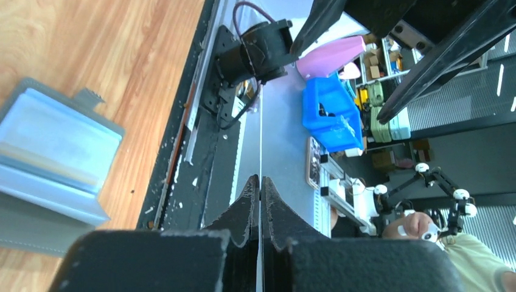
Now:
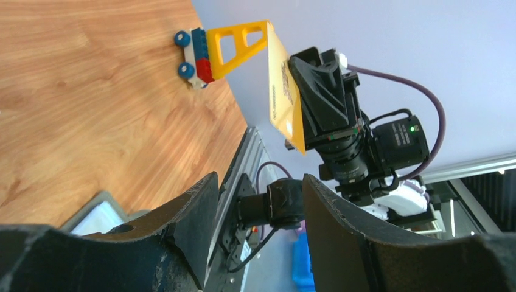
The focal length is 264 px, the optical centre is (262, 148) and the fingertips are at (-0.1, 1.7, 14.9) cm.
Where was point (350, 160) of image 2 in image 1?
out of view
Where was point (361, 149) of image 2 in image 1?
out of view
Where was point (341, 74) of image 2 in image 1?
out of view
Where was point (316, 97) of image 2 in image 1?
out of view
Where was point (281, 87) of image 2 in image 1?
out of view
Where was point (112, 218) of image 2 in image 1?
[51, 105]
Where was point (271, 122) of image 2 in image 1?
out of view
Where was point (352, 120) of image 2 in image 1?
out of view
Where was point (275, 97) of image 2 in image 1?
out of view
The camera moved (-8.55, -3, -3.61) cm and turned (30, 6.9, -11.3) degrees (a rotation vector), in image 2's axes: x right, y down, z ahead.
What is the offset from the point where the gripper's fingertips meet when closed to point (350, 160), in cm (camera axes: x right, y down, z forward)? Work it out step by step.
Match in image 1: out of view, so can't triangulate
Depth ≈ 31.3 cm
Right of the camera = (x - centre x) × depth / focal length = (350 - 262) × 31.3 / 264 = 10.4 cm
Down from the camera = (y - centre y) × depth / focal length = (160 - 148) × 31.3 / 264 = 1.4 cm
Offset = (right, down, depth) - fingertips = (10.4, 1.4, 31.3) - (-0.1, 1.7, 14.9) = (10.5, -0.3, 16.4) cm
Would the fingertips close on that exact spot? no
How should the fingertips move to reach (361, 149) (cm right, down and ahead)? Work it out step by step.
Match in image 1: out of view, so can't triangulate
Depth ≈ 31.4 cm
Right of the camera = (x - centre x) × depth / focal length = (361 - 262) × 31.4 / 264 = 11.8 cm
Down from the camera = (y - centre y) × depth / focal length = (149 - 148) × 31.4 / 264 = 0.1 cm
Offset = (right, down, depth) - fingertips = (11.8, 0.1, 31.4) - (-0.1, 1.7, 14.9) = (11.9, -1.6, 16.5) cm
Would the fingertips close on that exact spot? no
